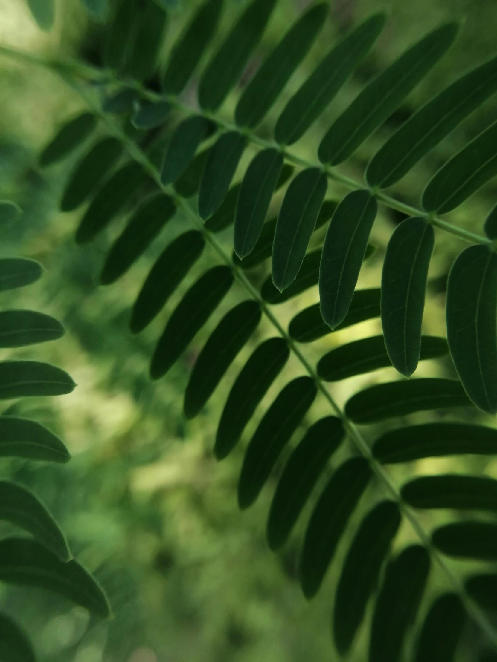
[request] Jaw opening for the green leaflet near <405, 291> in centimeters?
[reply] 0.3 cm
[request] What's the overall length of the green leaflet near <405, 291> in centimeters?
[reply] 1.2 cm
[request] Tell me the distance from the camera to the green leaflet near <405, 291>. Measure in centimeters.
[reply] 5.7 cm
